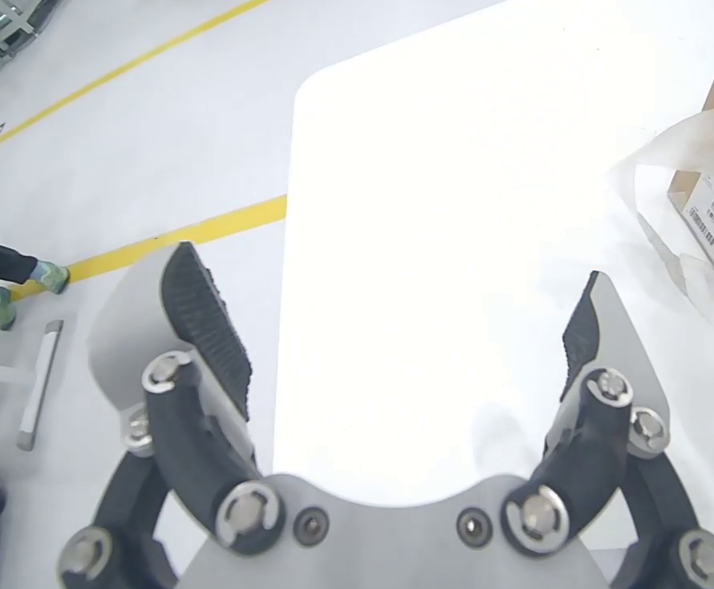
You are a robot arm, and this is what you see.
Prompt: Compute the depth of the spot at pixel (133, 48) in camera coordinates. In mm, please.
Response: Somewhere near 2362 millimetres.

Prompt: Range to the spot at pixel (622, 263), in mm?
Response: Maybe 298 millimetres.

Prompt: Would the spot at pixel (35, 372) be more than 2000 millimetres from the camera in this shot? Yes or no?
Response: no

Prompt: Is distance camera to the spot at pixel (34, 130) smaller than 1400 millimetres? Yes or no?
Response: no

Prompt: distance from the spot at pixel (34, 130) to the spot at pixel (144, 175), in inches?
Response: Looks like 57.9 inches.

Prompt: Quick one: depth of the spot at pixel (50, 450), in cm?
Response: Around 138.0 centimetres.

